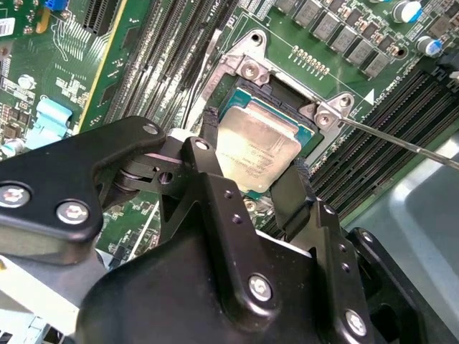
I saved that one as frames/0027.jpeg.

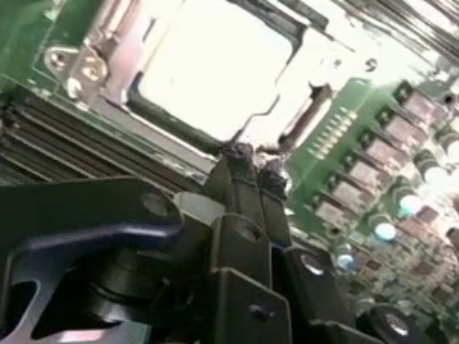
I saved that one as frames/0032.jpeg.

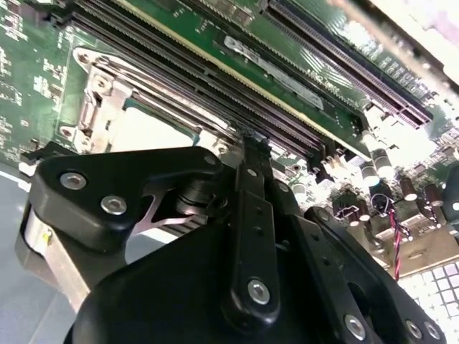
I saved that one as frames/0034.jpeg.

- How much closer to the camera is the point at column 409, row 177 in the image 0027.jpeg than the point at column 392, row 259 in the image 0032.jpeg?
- 85 mm
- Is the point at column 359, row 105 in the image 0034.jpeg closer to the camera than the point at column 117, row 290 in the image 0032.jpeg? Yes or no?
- No
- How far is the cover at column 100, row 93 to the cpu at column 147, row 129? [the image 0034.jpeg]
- Approximately 29 mm
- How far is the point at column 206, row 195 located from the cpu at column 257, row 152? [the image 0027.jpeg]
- Approximately 71 mm
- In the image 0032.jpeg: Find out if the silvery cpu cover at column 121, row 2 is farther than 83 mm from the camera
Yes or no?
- Yes
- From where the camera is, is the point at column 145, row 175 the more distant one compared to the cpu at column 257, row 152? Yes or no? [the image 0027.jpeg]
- No
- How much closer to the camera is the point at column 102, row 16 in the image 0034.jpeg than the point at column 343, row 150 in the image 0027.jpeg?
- 44 mm
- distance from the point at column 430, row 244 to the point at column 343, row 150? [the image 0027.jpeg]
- Approximately 64 mm
